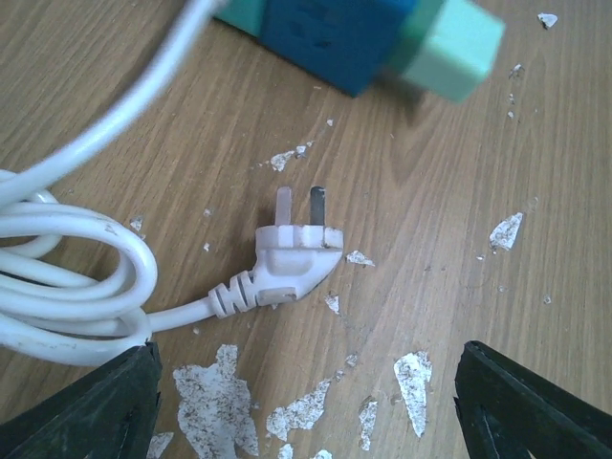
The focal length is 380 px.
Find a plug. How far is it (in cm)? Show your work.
Position in the image: (298, 255)
Edge pixels: (256, 242), (318, 284)
Size in the image = sqrt((318 - 256)^2 + (284 - 242)^2) = 75 px
True size ≈ 2.8 cm
Distance from the camera = focal length * true size / size in the image = 380 * 2.8 / 75 = 14.2 cm
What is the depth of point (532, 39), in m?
0.252
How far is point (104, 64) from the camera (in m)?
0.170
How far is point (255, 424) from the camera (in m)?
0.143
